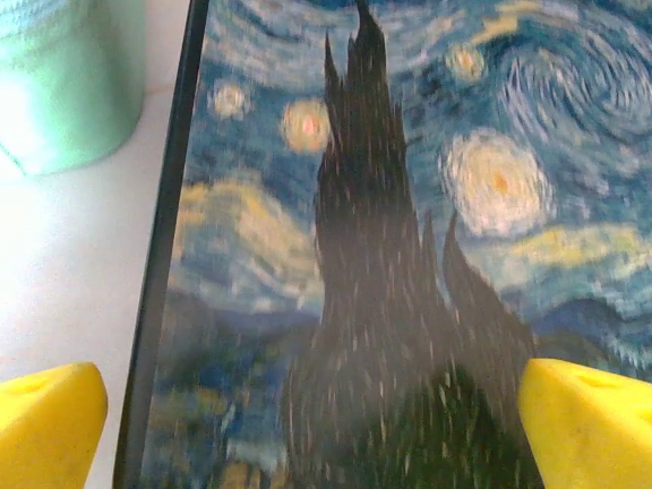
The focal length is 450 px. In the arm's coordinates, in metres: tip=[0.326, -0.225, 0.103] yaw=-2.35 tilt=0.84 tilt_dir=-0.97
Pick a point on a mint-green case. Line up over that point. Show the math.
Mint-green case: pixel (32, 51)
Where the gripper would land: (308, 384)
Error right in the picture ≈ -0.079 m
Error up in the picture ≈ 0.091 m
Picture right, in the arm's axes = (cos(yaw), sin(yaw)) = (cos(-2.35), sin(-2.35)) = (-0.703, -0.711)
Picture up, in the arm's axes = (-sin(yaw), cos(yaw)) = (0.711, -0.703)
Move = error right * picture right + error up * picture up = -0.079 * (-0.703, -0.711) + 0.091 * (0.711, -0.703) = (0.120, -0.008) m
New position = tip + move = (0.326, -0.225) + (0.120, -0.008) = (0.446, -0.233) m
Distance to move = sqrt(0.120^2 + (-0.008)^2) = 0.120 m
Lined up already (within 0.02 m)? 0.120 >= 0.02, so no
